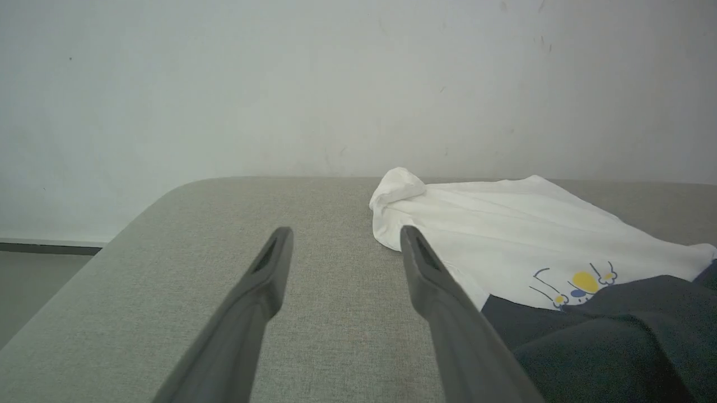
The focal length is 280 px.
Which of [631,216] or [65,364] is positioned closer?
[65,364]

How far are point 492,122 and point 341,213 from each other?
1.282 ft

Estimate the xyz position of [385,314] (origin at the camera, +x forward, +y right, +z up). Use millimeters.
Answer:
(243, 25, -104)

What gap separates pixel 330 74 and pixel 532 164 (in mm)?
479

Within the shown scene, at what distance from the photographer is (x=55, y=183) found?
0.74m

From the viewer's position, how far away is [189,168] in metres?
0.68

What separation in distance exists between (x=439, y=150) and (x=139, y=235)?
0.56 metres

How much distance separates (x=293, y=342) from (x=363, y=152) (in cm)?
45.7

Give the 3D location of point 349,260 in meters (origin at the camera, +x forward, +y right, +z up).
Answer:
(0.298, -0.008, -0.069)

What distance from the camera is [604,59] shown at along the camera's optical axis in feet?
1.56

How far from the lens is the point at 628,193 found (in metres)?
0.42

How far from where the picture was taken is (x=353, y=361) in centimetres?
21.4

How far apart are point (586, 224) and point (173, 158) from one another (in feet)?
2.68

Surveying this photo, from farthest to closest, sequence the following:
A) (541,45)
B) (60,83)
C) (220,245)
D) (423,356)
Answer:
(60,83) → (541,45) → (220,245) → (423,356)

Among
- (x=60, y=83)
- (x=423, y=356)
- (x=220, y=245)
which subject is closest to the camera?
(x=423, y=356)

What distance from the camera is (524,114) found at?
545 mm

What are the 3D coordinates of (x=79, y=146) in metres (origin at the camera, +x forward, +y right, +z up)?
(0.668, -0.705, 0.128)

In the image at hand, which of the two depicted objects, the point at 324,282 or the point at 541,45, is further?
the point at 541,45

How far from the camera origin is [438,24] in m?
0.47

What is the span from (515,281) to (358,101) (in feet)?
1.42

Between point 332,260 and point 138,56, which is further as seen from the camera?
point 138,56

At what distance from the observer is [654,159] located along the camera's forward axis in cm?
56.9

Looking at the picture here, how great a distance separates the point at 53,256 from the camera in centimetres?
86.8
